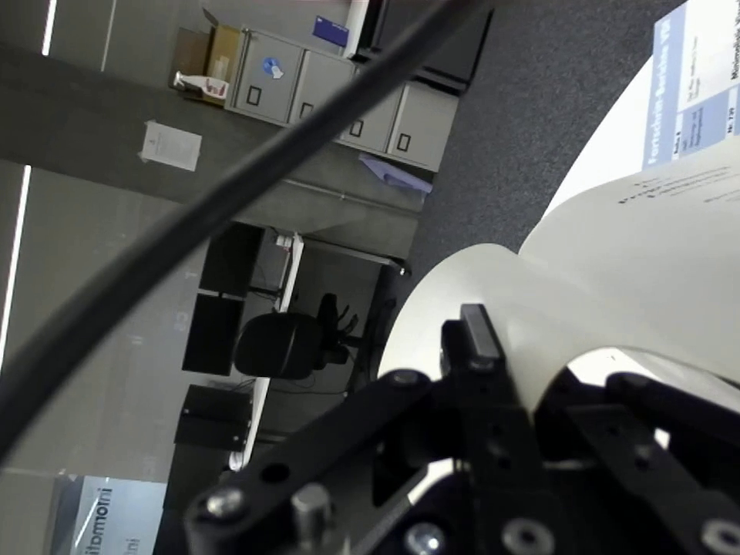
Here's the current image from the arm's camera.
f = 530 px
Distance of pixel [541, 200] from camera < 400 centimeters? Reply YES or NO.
YES.
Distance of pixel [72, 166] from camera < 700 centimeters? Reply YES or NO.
YES.
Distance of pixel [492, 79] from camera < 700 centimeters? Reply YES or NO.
YES.
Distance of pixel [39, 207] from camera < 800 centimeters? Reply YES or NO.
YES.
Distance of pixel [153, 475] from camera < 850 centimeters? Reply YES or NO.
YES.
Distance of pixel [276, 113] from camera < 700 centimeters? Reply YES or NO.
YES.
